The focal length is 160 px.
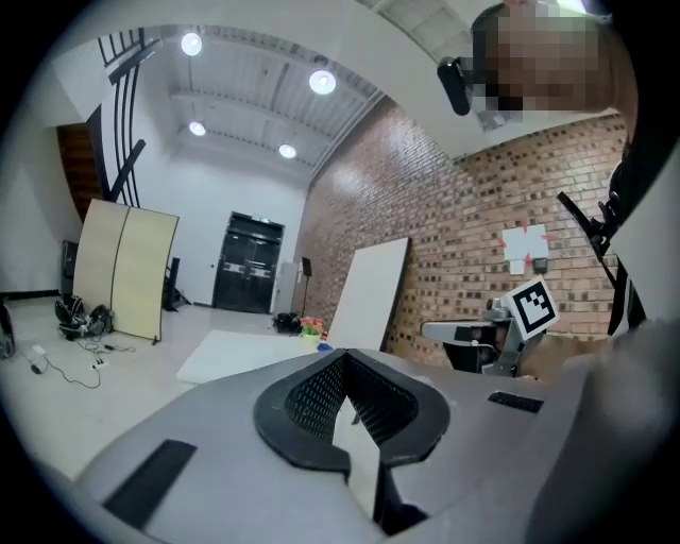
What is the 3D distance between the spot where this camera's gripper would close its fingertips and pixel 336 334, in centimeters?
187.4

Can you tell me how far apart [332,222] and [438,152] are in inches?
93.06

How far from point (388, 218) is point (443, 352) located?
155.0 centimetres

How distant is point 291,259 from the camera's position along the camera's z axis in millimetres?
5773

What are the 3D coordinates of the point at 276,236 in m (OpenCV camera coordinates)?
(-2.413, -1.260, 5.539)

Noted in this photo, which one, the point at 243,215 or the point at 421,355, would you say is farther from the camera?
the point at 243,215

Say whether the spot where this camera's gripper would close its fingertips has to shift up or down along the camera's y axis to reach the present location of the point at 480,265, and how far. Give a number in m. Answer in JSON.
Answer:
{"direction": "up", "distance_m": 0.095}

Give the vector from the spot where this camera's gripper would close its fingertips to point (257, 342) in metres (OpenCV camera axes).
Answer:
(-0.540, 0.396, 0.774)

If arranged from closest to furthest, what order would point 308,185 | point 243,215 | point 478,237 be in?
point 478,237
point 243,215
point 308,185

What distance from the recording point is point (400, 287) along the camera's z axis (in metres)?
1.400

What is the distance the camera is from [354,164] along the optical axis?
2988mm

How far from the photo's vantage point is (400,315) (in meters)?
1.492

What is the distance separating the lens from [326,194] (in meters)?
4.018

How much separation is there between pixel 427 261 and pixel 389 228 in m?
0.684

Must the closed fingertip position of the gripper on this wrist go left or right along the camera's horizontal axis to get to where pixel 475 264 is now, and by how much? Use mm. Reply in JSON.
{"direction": "right", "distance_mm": 966}

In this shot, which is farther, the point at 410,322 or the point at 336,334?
the point at 336,334

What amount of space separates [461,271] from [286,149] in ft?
18.239

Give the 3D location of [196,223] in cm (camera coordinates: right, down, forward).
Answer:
(-472.8, -152.4, 398.6)

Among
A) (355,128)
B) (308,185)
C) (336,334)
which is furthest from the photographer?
(308,185)

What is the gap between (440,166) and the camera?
51.73 inches

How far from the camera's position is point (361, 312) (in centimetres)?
163.2

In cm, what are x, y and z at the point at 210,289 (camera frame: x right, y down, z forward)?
(-425.2, 60.4, 429.9)

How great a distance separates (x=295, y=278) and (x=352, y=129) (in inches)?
184.16

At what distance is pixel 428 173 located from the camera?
143.6 cm

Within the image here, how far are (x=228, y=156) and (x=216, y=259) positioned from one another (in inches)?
151.06

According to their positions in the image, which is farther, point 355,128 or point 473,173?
point 355,128

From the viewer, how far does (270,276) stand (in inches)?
212.42
